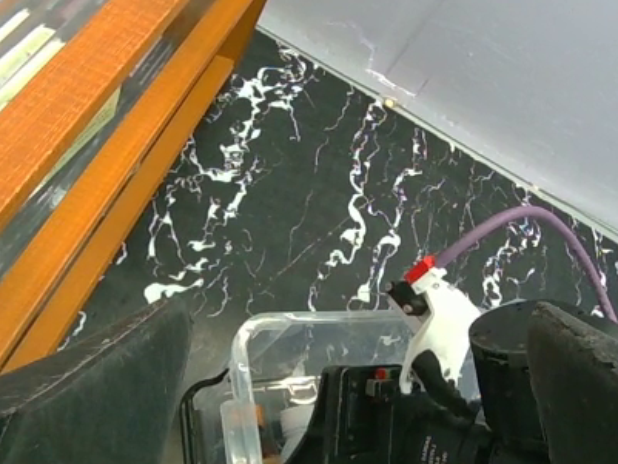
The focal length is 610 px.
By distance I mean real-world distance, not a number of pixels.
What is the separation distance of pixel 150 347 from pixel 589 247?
0.73 metres

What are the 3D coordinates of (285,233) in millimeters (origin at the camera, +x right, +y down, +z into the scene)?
(-20, 2, 567)

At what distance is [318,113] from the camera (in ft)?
2.17

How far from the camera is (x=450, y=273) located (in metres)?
0.62

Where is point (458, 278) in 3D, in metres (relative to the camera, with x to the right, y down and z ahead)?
(0.158, 0.049, 0.625)

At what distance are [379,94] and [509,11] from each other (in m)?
0.17

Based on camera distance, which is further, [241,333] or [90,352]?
[241,333]

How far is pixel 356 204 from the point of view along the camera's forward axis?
620 mm

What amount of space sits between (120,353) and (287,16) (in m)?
0.64

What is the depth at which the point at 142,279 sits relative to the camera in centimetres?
49.2

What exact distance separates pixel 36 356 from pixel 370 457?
0.23 metres

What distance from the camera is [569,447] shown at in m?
0.11

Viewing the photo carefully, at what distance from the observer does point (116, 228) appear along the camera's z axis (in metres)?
0.48

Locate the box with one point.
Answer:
[250, 376]

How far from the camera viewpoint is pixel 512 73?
673 millimetres

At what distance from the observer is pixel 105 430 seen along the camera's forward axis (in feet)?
0.34

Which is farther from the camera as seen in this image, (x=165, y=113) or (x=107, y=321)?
(x=107, y=321)

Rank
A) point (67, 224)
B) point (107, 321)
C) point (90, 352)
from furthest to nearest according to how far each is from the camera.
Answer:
point (107, 321), point (67, 224), point (90, 352)
